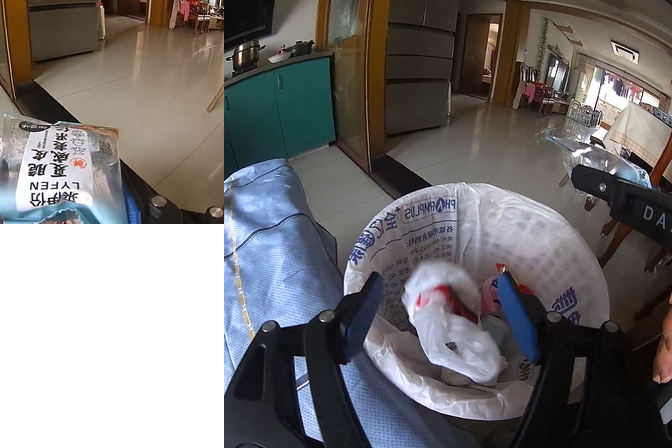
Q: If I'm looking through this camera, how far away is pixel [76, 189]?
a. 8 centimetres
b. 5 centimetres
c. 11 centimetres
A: a
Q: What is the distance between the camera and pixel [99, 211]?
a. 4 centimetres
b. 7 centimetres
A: b
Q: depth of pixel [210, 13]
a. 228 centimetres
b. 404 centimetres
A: b
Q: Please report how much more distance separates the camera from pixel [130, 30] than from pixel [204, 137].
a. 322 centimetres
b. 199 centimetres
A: b
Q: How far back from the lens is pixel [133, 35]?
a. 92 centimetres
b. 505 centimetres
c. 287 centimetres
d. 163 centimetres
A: c
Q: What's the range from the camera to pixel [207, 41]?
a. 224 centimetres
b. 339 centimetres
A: b
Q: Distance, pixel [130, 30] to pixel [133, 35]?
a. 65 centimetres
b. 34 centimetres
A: b
